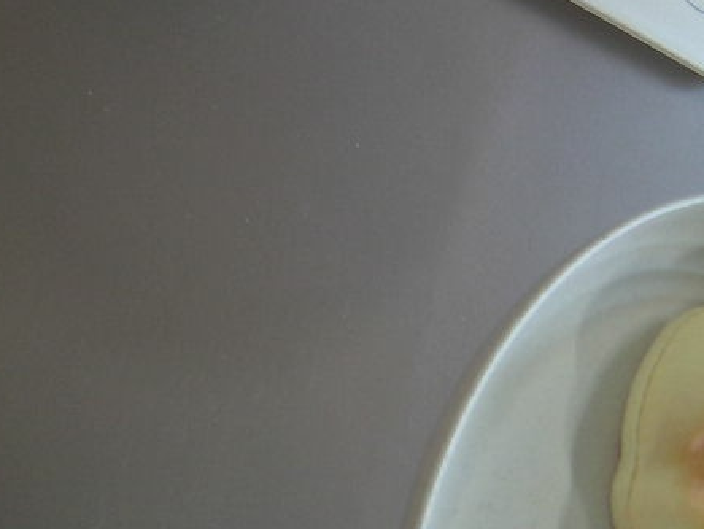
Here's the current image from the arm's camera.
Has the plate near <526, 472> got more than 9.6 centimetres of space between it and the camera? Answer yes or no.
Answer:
Yes.
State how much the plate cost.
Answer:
Can't tell from the photo
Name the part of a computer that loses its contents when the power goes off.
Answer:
RAM
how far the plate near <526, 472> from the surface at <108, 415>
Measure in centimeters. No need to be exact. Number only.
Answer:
18
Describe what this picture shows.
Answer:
A plain grey surface holds a pale round plate with a cream-coloured item on it at the lower right, and the corner of a flat white object shows at the upper right.
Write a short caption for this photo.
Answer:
Pale plate on a grey surface
